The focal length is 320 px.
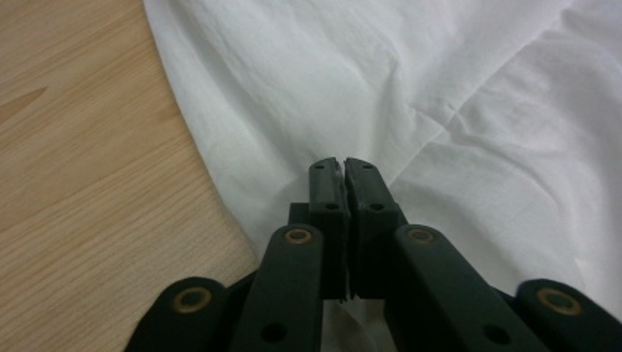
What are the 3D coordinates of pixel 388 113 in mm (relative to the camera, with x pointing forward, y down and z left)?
(121, -24, -29)

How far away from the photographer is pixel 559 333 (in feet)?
0.168

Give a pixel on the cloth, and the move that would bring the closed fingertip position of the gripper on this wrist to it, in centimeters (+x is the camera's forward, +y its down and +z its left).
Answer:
[439, 88], offset (2.5, -4.6, -4.6)

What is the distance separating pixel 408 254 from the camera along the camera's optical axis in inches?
2.66

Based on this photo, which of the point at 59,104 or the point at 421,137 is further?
the point at 59,104

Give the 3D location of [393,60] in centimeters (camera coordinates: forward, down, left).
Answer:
(14.4, -5.2, -3.7)

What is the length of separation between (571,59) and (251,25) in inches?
5.63

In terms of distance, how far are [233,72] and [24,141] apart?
99 millimetres

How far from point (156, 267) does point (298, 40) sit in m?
0.115

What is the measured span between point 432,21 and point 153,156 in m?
0.140

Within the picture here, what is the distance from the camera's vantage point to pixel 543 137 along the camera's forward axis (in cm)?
12.9

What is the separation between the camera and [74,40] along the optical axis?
16.4cm

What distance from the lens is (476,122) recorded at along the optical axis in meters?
0.131

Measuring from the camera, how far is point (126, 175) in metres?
0.130

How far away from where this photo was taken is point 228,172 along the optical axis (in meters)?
0.127

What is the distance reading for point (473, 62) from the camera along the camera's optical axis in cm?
14.2
